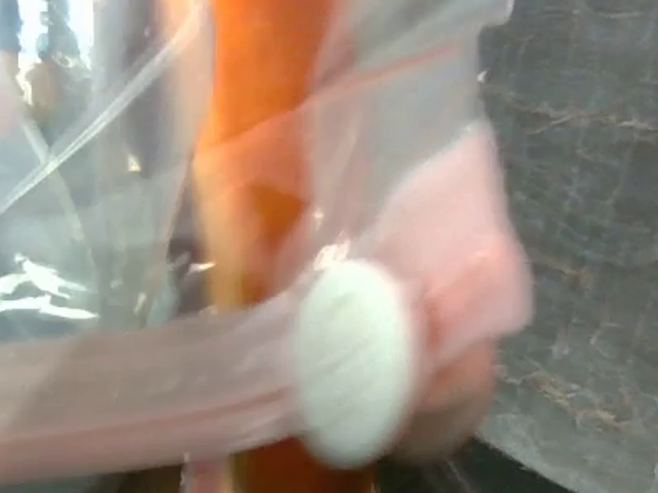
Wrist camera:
Who's farther from the camera here, point (x=579, y=193) or point (x=243, y=478)? -> Point (x=579, y=193)
How far apart are point (x=226, y=394) and point (x=625, y=472) in real space, point to point, in m? -> 0.167 m
Point (x=625, y=472) or point (x=348, y=346): which one is farther away from the camera? -> Point (x=625, y=472)
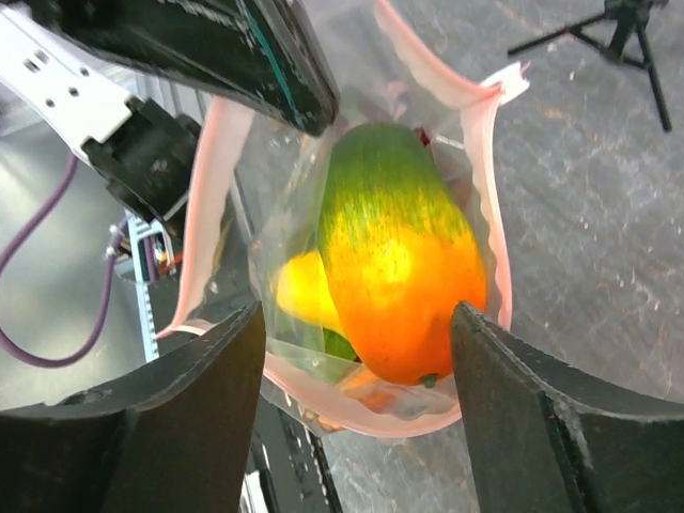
Who's farther from the camera here, point (x=649, y=221) or point (x=485, y=172)? -> Point (x=649, y=221)
How far apart are the mango seen at (x=398, y=257) and point (x=485, y=172) in real space, point to point, in m? -> 0.040 m
Point (x=434, y=229) or point (x=156, y=478): which one is farther away from the camera? -> Point (x=434, y=229)
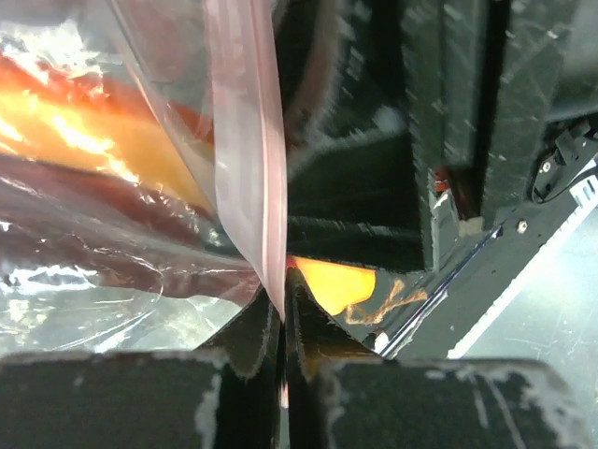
Who's farther from the camera here, point (x=0, y=185) or point (x=552, y=285)? -> Point (x=552, y=285)
How far apart are point (x=432, y=105) and point (x=411, y=330) in real space, point to point, in m? -> 0.299 m
Point (x=505, y=36) or point (x=411, y=330): which one is farther away from the camera? -> Point (x=411, y=330)
